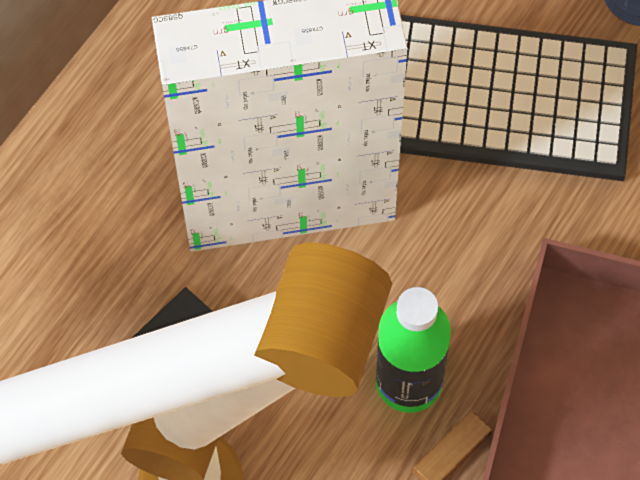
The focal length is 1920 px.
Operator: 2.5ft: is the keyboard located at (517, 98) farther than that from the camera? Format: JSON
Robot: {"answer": true}
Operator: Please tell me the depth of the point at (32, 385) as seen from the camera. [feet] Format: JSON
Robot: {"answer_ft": 3.7}
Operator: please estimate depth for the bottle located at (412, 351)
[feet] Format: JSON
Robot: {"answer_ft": 4.7}
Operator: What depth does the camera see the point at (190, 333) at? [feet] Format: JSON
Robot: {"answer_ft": 3.6}
